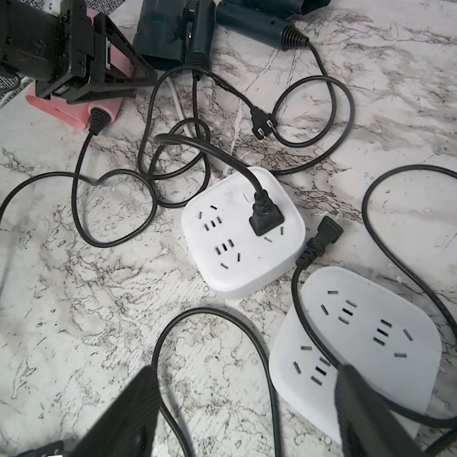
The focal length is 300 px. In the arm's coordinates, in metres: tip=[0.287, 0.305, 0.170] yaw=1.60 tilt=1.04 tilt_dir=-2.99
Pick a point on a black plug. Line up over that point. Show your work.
Black plug: pixel (267, 217)
Going straight down, the gripper lands at: (287, 404)
Offset right in the picture ≈ -0.008 m
Offset up in the picture ≈ 0.127 m
Picture right, in the arm's axes = (cos(yaw), sin(yaw)) = (cos(1.60), sin(1.60)) = (-0.029, 1.000)
Picture up, in the arm's axes = (-sin(yaw), cos(yaw)) = (-1.000, -0.029)
Move = offset right × picture right + offset up × picture up = -0.008 × (-0.029, 1.000) + 0.127 × (-1.000, -0.029) = (-0.127, -0.012) m
Target = tip + move = (0.287, 0.305) + (-0.127, -0.012) = (0.160, 0.293) m
Length of the move = √((-0.127)² + (-0.012)²) = 0.128 m
Lined up already (within 0.02 m)? 0.128 ≥ 0.02, so no
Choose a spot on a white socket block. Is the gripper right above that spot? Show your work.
White socket block: pixel (240, 260)
Going straight down, the gripper lands at: (287, 404)
Offset right in the picture ≈ -0.033 m
Offset up in the picture ≈ 0.096 m
Picture right, in the arm's axes = (cos(yaw), sin(yaw)) = (cos(1.60), sin(1.60)) = (-0.029, 1.000)
Picture up, in the arm's axes = (-sin(yaw), cos(yaw)) = (-1.000, -0.029)
Move = offset right × picture right + offset up × picture up = -0.033 × (-0.029, 1.000) + 0.096 × (-1.000, -0.029) = (-0.095, -0.036) m
Target = tip + move = (0.287, 0.305) + (-0.095, -0.036) = (0.192, 0.269) m
Length of the move = √((-0.095)² + (-0.036)²) = 0.102 m
Lined up (within 0.02 m)? 0.102 ≥ 0.02, so no
